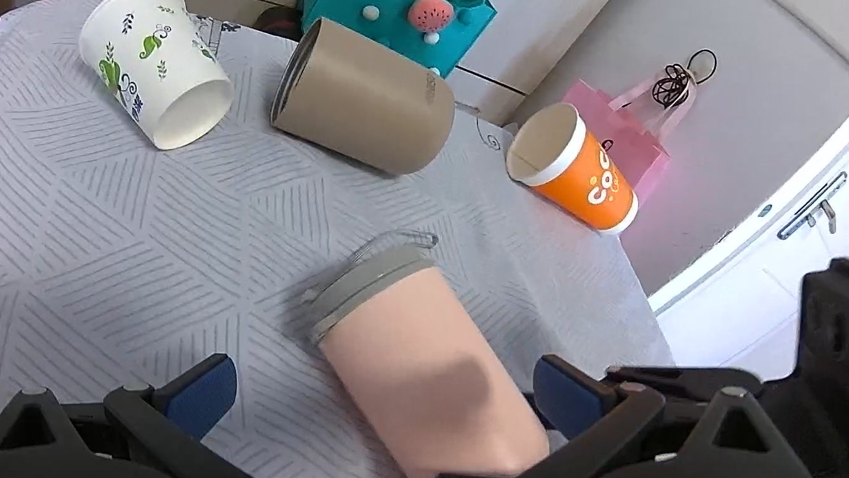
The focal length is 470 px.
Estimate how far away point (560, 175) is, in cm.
39.2
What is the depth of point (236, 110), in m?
0.279
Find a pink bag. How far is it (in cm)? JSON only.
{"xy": [632, 145], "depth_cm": 84.5}
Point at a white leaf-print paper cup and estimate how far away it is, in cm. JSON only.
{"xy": [139, 40], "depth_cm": 19.6}
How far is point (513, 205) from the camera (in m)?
0.391
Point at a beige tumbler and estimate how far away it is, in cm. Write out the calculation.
Position in the image: (394, 333)
Opposite edges: (366, 416), (483, 338)
Span in pixels = sqrt((483 - 366)^2 + (416 - 338)^2) = 141 px
Actual span ≈ 5.6 cm
Depth = focal length * actual span / span in pixels = 470 * 5.6 / 141 = 18.7 cm
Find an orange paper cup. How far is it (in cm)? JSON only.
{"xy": [555, 156], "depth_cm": 38.2}
